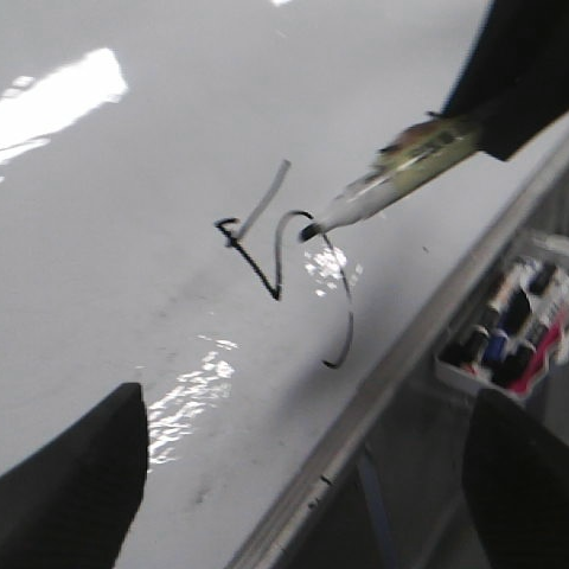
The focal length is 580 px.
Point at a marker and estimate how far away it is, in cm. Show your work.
Position in the image: (428, 148)
Edge pixels: (376, 160), (400, 199)
Span in the image = √((400 - 376)² + (199 - 160)²) = 46 px
Real span ≈ 1.7 cm
Depth = focal length × real span / span in the image = 580 × 1.7 / 46 = 21.4 cm
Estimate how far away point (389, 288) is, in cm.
36.1
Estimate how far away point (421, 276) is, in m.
0.376
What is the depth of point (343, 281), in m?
0.347
